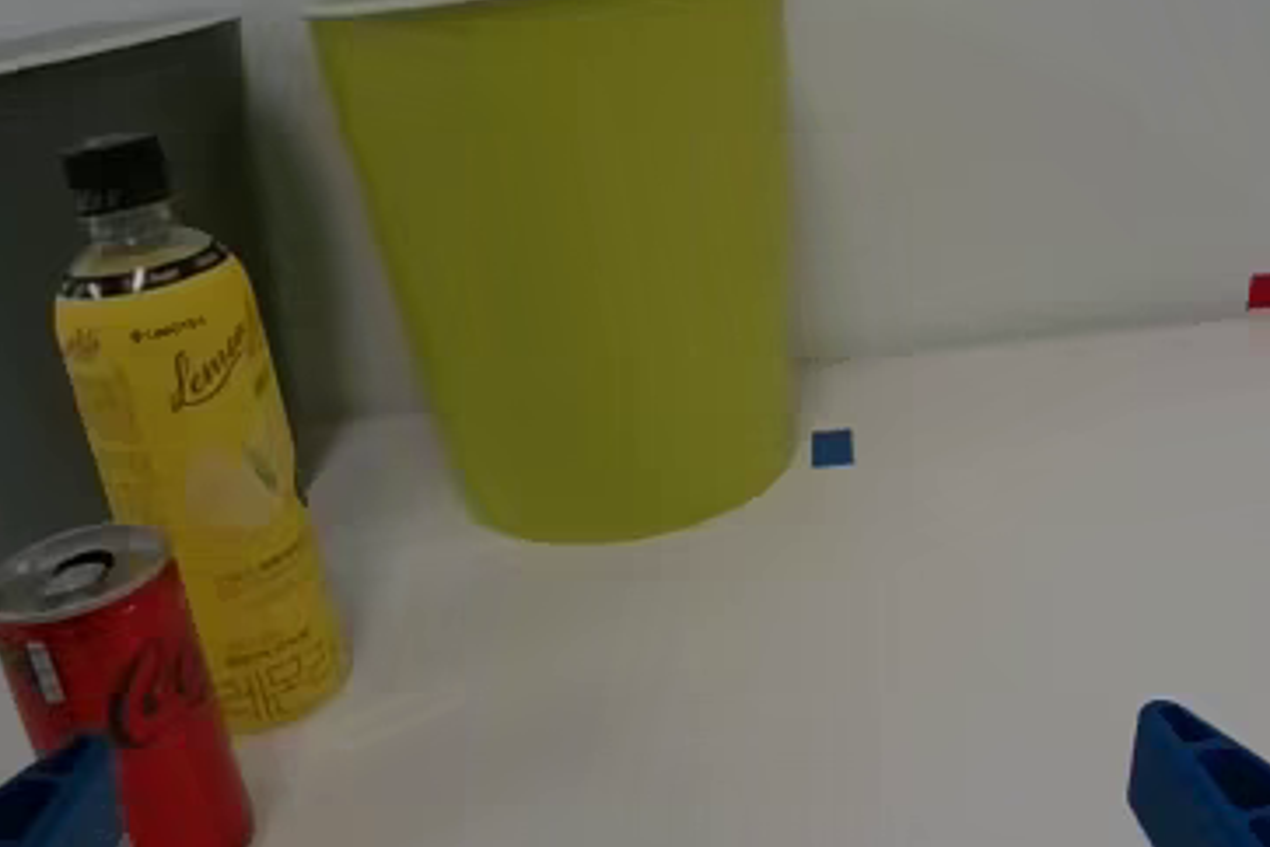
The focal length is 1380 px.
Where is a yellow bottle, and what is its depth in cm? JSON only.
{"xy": [197, 474], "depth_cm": 44.4}
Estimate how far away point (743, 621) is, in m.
0.502
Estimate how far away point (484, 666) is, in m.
0.502
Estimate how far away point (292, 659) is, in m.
0.478
